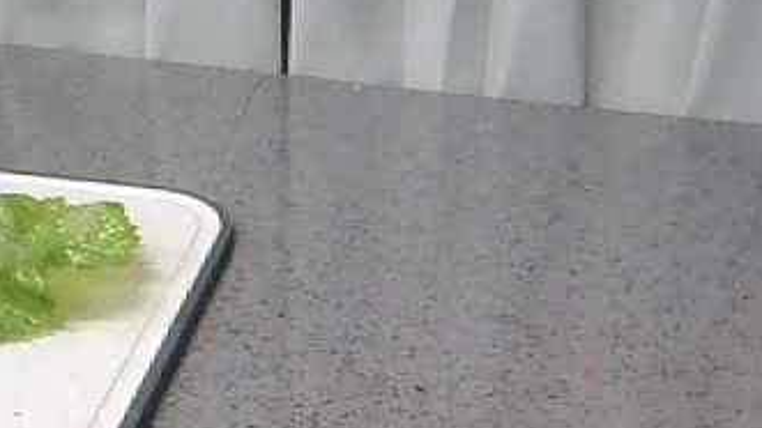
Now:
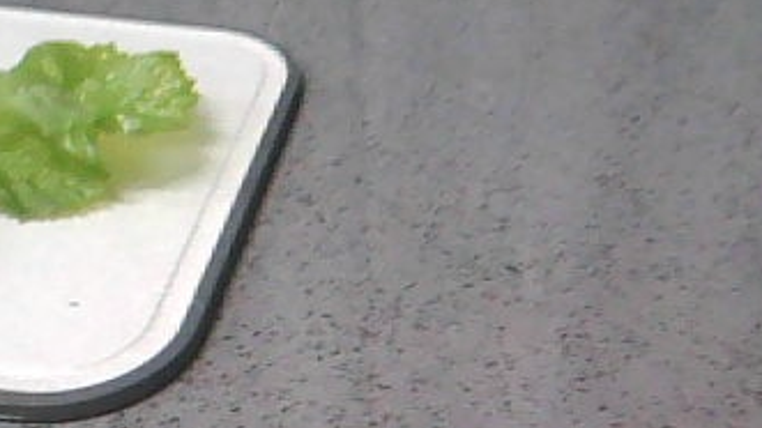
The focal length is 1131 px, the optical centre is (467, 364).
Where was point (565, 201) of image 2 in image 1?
[467, 333]
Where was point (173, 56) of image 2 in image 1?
[118, 205]
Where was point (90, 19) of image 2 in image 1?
[41, 179]
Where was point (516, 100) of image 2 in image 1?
[426, 251]
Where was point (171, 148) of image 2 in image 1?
[112, 285]
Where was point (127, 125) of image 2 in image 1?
[77, 258]
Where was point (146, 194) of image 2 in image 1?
[87, 324]
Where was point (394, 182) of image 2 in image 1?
[314, 317]
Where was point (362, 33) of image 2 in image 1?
[289, 195]
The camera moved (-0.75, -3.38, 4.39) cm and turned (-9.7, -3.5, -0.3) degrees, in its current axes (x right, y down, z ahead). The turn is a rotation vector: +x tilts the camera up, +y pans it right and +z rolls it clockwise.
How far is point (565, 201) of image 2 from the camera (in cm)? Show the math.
Match in image 1: (467, 333)
Lens distortion: small
Corrected for the turn = (467, 333) rotated by (9.7, 3.5, 0.3) degrees = (538, 138)
Parallax in y = 138 − 201 = -63 px
Pixels from centre = 138 − 364 = -226 px
Depth = (focal length × move down − pixels from centre × move ahead) ÷ parallax = (1131 × (-3.38) − (-226) × 4.39) ÷ (-63) = (-3822.78 − (-992.14)) ÷ (-63) = -2830.64 ÷ (-63) = 44.9 cm
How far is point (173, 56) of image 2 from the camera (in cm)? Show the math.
Match in image 1: (118, 205)
Lens distortion: small
Corrected for the turn = (118, 205) rotated by (9.7, 3.5, 0.3) degrees = (182, 6)
Parallax in y = 6 − 56 = -50 px
Pixels from centre = 6 − 364 = -358 px
Depth = (focal length × move down − pixels from centre × move ahead) ÷ parallax = (1131 × (-3.38) − (-358) × 4.39) ÷ (-50) = (-3822.78 − (-1571.62)) ÷ (-50) = -2251.16 ÷ (-50) = 45.0 cm
